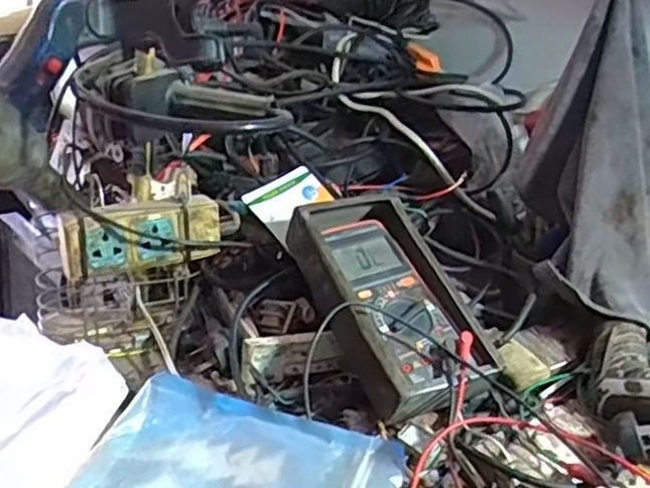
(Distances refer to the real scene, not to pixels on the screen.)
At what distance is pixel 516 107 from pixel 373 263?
1.343 ft

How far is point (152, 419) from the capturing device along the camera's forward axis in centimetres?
47.9

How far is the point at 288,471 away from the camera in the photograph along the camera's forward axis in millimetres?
457

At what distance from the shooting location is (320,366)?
62.6 centimetres

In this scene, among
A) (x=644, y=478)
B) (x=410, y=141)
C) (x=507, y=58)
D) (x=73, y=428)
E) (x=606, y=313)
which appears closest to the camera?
(x=73, y=428)

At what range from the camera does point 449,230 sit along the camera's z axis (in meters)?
0.851

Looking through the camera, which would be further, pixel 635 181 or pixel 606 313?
pixel 635 181

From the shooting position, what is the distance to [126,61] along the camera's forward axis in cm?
58.2

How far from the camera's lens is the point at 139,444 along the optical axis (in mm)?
466

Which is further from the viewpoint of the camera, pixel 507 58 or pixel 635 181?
pixel 507 58

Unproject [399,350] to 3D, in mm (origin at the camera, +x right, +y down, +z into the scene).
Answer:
(61, 87, 559)

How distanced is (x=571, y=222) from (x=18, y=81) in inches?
21.25

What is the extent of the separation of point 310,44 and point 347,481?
785 millimetres

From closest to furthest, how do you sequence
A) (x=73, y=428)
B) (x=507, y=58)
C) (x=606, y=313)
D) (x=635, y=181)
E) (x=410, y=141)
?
(x=73, y=428) → (x=606, y=313) → (x=635, y=181) → (x=410, y=141) → (x=507, y=58)

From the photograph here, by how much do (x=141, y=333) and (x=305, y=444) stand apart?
0.825 ft

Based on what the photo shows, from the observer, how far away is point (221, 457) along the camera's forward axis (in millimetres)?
470

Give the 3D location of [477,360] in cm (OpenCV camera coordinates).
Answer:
(12.9, 9.9, 57.5)

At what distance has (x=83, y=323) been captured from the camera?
2.062 ft

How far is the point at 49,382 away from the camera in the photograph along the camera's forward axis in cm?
41.8

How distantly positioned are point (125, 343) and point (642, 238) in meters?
0.533

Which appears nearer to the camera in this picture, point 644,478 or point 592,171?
point 644,478

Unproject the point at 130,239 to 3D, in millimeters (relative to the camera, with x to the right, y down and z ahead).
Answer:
(-166, -4, 578)

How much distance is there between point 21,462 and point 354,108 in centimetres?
67.0
